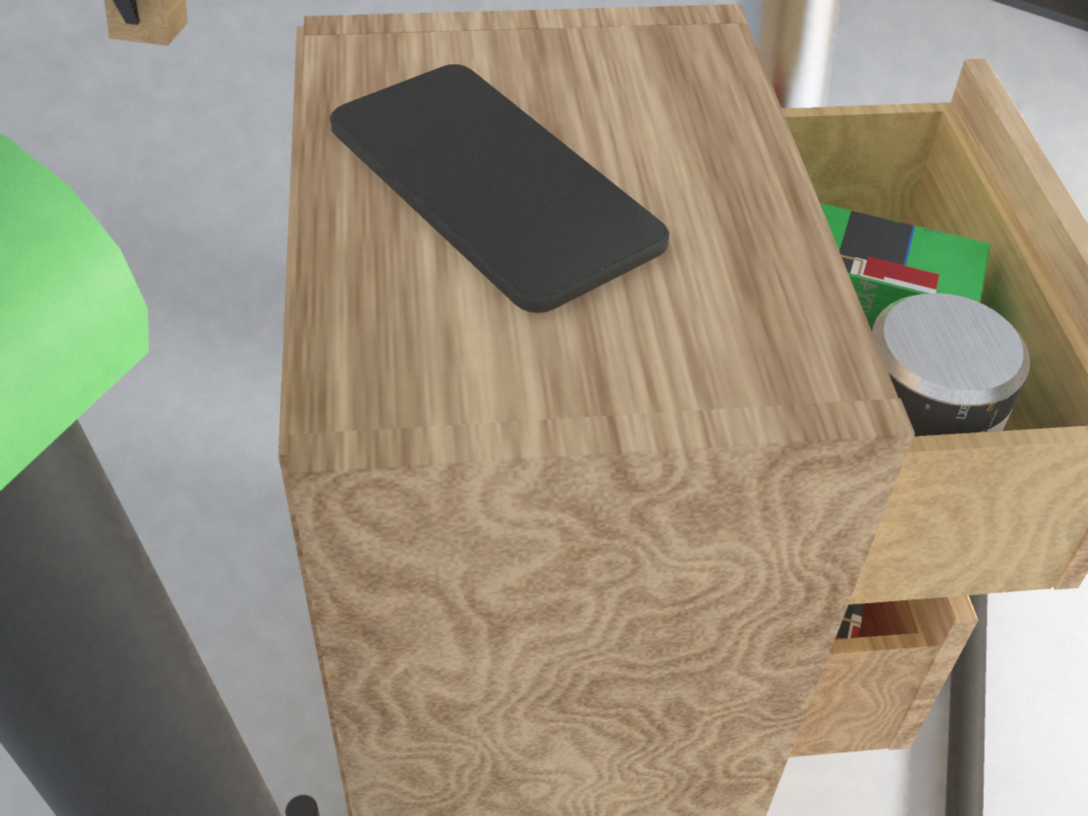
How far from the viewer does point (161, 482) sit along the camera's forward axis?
1031mm

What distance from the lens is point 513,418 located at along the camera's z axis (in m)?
0.446

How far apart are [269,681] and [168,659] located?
0.513 m

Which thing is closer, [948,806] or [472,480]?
[472,480]

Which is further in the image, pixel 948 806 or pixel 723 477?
pixel 948 806

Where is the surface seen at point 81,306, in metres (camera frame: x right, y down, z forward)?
(-0.122, -0.027, 0.328)

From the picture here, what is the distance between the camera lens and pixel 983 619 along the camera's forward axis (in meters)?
0.941

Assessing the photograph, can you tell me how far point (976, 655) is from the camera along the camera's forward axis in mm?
917

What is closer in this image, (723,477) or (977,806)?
(723,477)

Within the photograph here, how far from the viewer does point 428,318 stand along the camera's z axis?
479mm

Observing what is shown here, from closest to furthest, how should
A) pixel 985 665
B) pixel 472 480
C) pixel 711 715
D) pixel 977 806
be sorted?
pixel 472 480 → pixel 711 715 → pixel 977 806 → pixel 985 665

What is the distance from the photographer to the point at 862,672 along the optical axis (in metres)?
0.634

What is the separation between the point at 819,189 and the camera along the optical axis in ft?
2.275

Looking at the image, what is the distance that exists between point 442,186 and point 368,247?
4.3 centimetres

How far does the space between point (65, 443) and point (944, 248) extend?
0.422 m

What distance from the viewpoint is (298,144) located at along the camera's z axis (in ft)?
1.806

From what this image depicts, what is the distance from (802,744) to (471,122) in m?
0.383

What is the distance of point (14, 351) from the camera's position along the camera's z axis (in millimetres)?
313

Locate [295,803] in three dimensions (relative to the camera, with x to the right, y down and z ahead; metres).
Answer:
(-0.151, 0.241, 0.757)

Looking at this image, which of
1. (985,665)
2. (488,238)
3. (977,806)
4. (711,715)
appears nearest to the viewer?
(488,238)

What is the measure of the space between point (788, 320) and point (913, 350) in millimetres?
69

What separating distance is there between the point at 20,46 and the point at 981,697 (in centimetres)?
125.2

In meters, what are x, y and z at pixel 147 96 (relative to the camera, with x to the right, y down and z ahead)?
(-0.445, -0.349, 1.397)
